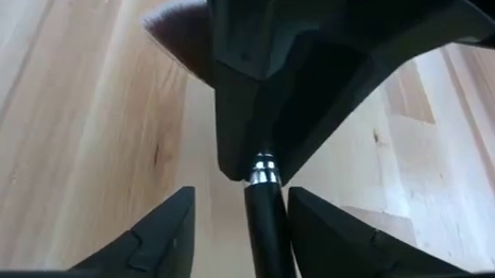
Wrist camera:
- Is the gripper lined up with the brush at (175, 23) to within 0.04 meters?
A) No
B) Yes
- A
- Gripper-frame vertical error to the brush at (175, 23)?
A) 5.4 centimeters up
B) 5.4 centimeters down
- A
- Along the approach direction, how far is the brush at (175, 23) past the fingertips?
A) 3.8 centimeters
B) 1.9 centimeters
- B
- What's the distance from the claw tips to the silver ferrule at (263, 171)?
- 1.2 centimeters
